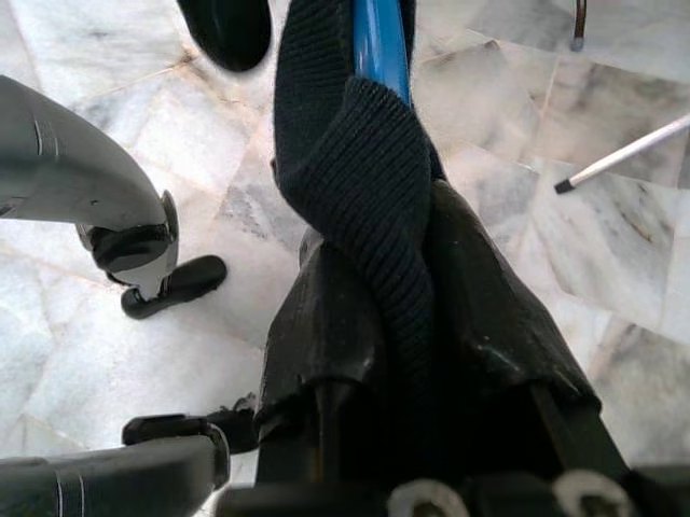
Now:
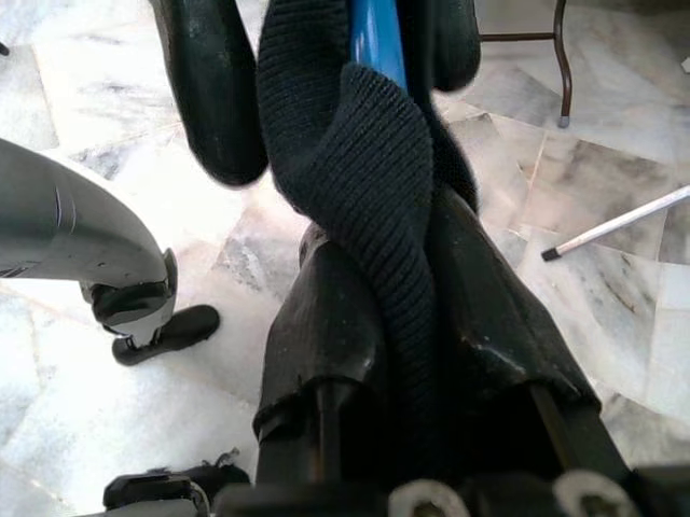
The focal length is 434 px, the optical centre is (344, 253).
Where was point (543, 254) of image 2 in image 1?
[556, 187]
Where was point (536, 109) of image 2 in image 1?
[547, 32]
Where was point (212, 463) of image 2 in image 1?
[230, 408]
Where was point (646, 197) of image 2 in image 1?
[664, 121]
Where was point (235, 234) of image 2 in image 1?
[236, 182]
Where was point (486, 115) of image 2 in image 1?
[493, 42]
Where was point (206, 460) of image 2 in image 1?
[224, 406]
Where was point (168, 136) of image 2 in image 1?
[159, 83]
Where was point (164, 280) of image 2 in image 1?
[164, 223]
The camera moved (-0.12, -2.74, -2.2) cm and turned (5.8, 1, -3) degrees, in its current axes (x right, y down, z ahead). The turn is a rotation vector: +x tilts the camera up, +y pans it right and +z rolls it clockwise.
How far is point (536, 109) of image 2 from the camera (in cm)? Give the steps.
Same point in image 1: (547, 32)
Lens distortion: small
Without the rotation = (547, 32) rotated by (-5.8, -1, 3) degrees = (539, 96)
Shift in y = 96 − 109 = -13 px
Pixels from centre = 96 − 253 = -157 px
Depth = (focal length × move down − pixels from centre × move ahead) / shift = (434 × (-2.74) − (-157) × (-2.2)) / (-13) = (-1189.16 − 345.4) / (-13) = -1534.56 / (-13) = 118.0 cm
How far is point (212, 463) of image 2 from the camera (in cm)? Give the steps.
Same point in image 1: (230, 408)
Lens distortion: small
Without the rotation = (230, 408) rotated by (-5.8, -1, 3) degrees = (207, 454)
Shift in y = 454 − 463 = -9 px, too small to triangulate
Depth ≈ 75.1 cm
